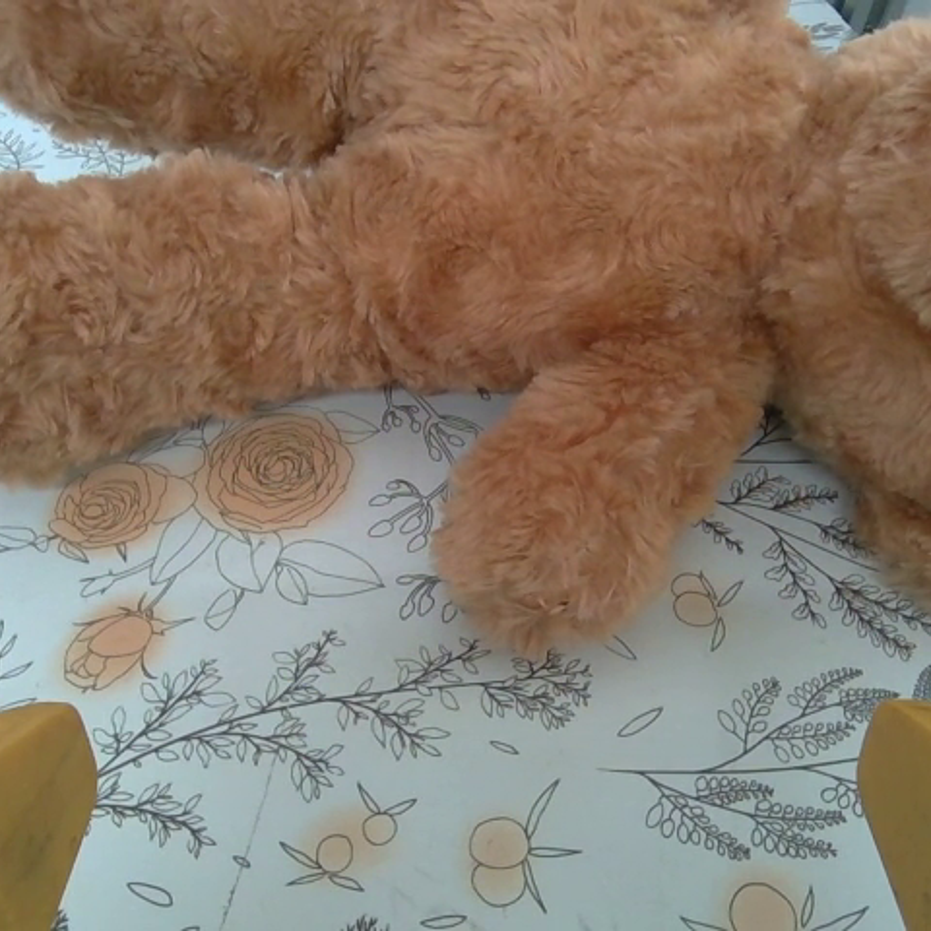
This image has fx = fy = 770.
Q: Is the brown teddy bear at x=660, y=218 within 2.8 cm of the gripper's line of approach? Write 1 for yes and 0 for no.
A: 0
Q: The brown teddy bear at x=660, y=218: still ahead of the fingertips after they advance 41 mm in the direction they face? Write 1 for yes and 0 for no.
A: 1
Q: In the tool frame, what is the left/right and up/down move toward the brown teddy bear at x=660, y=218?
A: right: 3.7 cm / up: 4.9 cm
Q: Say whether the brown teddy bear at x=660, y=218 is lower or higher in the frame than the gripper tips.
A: higher
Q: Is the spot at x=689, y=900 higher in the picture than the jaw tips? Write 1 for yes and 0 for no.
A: 0
